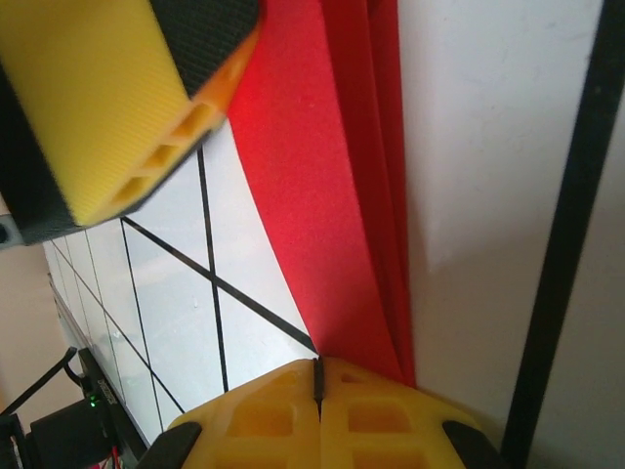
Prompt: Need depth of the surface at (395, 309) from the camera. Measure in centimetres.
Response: Somewhere near 7 centimetres.

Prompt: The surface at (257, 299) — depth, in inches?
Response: The depth is 5 inches.

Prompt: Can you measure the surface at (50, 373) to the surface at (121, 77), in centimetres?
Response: roughly 41 centimetres

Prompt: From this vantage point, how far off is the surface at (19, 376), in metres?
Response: Maybe 0.61 metres.

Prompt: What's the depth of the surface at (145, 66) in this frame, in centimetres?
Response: 7 centimetres or so.

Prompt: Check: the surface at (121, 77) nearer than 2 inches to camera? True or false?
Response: False

